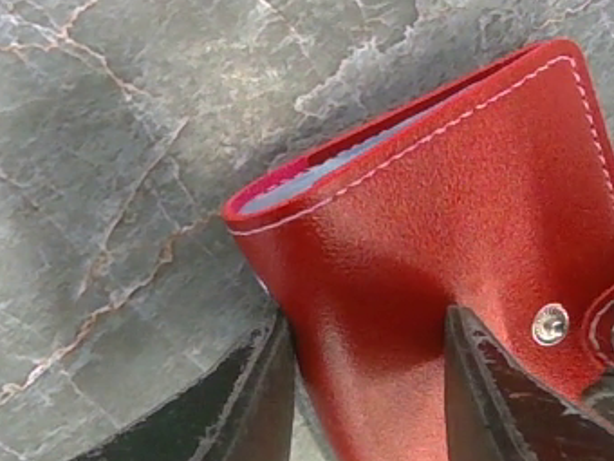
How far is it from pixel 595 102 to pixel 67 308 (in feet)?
0.340

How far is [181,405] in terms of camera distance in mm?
99

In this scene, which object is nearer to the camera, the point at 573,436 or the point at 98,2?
the point at 573,436

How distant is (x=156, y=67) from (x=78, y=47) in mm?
13

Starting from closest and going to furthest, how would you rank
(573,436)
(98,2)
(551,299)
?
(573,436)
(98,2)
(551,299)

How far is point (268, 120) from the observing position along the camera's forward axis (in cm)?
14.5

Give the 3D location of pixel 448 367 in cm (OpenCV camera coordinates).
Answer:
(2.4, 2.3, 13.1)

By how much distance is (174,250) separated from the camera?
0.474ft

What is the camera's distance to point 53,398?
0.143m

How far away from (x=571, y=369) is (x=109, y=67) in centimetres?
10.6

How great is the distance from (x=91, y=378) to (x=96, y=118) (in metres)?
0.047

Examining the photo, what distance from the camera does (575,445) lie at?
0.082 meters

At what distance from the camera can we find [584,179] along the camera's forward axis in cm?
14.7

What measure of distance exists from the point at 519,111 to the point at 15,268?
9.2 cm

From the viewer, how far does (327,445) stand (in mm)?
156

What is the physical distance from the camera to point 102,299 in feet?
0.466

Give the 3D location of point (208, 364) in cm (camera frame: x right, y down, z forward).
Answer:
(-1.8, 2.5, 15.1)

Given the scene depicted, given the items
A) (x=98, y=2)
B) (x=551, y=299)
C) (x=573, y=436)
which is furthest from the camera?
(x=551, y=299)

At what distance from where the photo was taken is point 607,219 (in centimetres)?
15.1

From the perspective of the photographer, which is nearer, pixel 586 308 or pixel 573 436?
pixel 573 436

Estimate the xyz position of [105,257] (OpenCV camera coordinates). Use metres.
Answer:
(-0.035, 0.005, 0.141)

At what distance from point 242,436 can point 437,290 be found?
63mm
